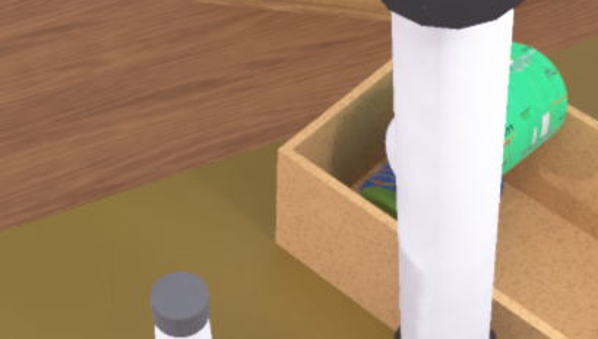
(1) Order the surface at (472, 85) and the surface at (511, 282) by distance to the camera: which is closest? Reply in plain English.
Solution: The surface at (472, 85) is closer.
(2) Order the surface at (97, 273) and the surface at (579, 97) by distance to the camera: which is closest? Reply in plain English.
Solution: The surface at (97, 273) is closer.
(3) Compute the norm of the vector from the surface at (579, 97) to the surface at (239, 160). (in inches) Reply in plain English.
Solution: About 13.4 in, straight-line.
